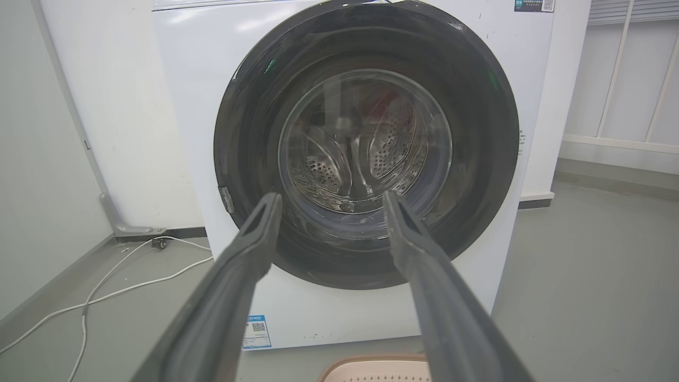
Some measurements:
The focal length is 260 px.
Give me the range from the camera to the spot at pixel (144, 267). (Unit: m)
The camera is 0.995m from the spot at pixel (144, 267).
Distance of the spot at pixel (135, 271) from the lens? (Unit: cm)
It's roughly 98.1cm from the lens.
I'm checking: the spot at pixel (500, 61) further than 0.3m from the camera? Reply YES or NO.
YES
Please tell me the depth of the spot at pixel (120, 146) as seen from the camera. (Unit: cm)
It's about 99.3cm away.
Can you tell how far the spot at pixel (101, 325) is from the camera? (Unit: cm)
Roughly 75.4cm.
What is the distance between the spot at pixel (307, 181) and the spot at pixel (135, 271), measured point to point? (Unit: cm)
About 92.3cm, straight-line.
